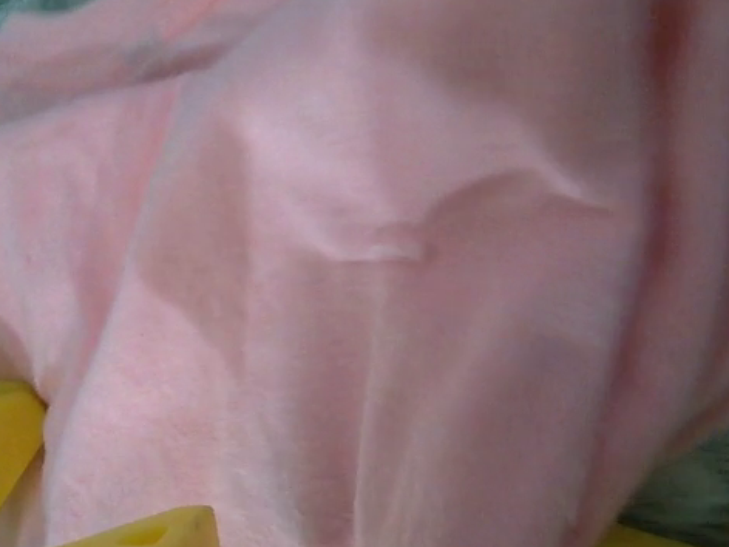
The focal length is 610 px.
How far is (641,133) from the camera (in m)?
0.072

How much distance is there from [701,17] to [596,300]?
3.5cm

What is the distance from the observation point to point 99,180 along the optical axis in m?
0.143

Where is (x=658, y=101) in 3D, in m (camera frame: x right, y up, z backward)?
(0.035, 0.020, -0.073)

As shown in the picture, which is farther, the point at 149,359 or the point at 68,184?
the point at 68,184

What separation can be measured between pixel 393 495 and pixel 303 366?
0.028 meters

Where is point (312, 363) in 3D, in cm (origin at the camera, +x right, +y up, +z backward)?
(-0.8, -1.5, -9.8)

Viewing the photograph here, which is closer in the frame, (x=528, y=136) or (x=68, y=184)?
(x=528, y=136)

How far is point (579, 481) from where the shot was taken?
0.070 metres

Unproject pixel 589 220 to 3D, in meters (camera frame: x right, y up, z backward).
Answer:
(0.027, 0.006, -0.072)

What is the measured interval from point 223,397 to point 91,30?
0.364 ft

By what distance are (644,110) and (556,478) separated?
0.044 meters

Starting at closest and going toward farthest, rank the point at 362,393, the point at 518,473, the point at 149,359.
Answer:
the point at 518,473 → the point at 362,393 → the point at 149,359

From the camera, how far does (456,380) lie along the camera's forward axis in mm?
76

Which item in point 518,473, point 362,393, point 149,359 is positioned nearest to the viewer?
point 518,473

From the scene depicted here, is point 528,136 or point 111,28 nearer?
point 528,136

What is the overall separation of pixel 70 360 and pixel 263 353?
0.083 metres

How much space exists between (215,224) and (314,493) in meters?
0.049

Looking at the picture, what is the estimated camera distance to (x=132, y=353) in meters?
0.123

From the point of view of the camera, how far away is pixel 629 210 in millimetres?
71

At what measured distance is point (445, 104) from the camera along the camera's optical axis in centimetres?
7.9

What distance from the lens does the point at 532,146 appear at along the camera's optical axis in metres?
0.075

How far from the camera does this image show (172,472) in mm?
121
